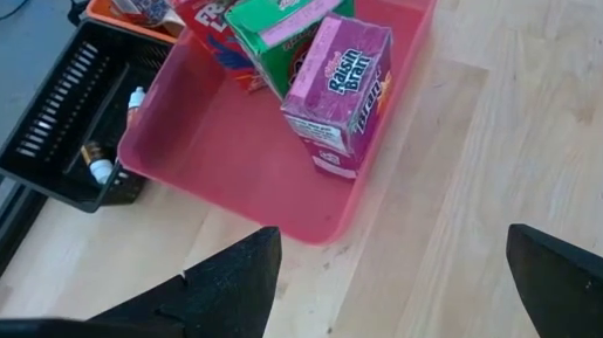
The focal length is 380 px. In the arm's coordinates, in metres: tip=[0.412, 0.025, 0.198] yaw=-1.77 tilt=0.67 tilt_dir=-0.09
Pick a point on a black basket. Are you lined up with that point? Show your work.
Black basket: pixel (110, 62)
Spot straight below the gripper: (392, 276)
Error right in the image ≈ -0.270 m
Error up in the image ≈ 0.204 m
Image right, in the arm's axes = (cos(yaw), sin(yaw)) = (cos(-1.77), sin(-1.77)) = (-0.198, -0.980)
Image up, in the arm's axes = (-sin(yaw), cos(yaw)) = (0.980, -0.198)
Move = error right × image right + error up × image up = -0.270 × (-0.198, -0.980) + 0.204 × (0.980, -0.198) = (0.253, 0.224) m
New position = tip + move = (0.412, 0.025) + (0.253, 0.224) = (0.665, 0.249) m
Length of the move = √(0.253² + 0.224²) = 0.338 m
Lined up (within 0.02 m)? 0.338 ≥ 0.02, so no
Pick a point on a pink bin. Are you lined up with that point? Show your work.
Pink bin: pixel (211, 143)
Spot straight below the gripper: (392, 276)
Error right in the image ≈ -0.164 m
Error up in the image ≈ 0.121 m
Image right, in the arm's axes = (cos(yaw), sin(yaw)) = (cos(-1.77), sin(-1.77)) = (-0.198, -0.980)
Image up, in the arm's axes = (-sin(yaw), cos(yaw)) = (0.980, -0.198)
Move = error right × image right + error up × image up = -0.164 × (-0.198, -0.980) + 0.121 × (0.980, -0.198) = (0.151, 0.137) m
New position = tip + move = (0.412, 0.025) + (0.151, 0.137) = (0.563, 0.162) m
Length of the move = √(0.151² + 0.137²) = 0.204 m
Lined up (within 0.02 m)? 0.204 ≥ 0.02, so no
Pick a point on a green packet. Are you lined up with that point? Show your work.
Green packet: pixel (274, 20)
Spot straight below the gripper: (392, 276)
Error right in the image ≈ -0.067 m
Error up in the image ≈ 0.146 m
Image right, in the arm's axes = (cos(yaw), sin(yaw)) = (cos(-1.77), sin(-1.77)) = (-0.198, -0.980)
Image up, in the arm's axes = (-sin(yaw), cos(yaw)) = (0.980, -0.198)
Move = error right × image right + error up × image up = -0.067 × (-0.198, -0.980) + 0.146 × (0.980, -0.198) = (0.156, 0.037) m
New position = tip + move = (0.412, 0.025) + (0.156, 0.037) = (0.568, 0.062) m
Length of the move = √(0.156² + 0.037²) = 0.160 m
Lined up (within 0.02 m)? 0.160 ≥ 0.02, so no
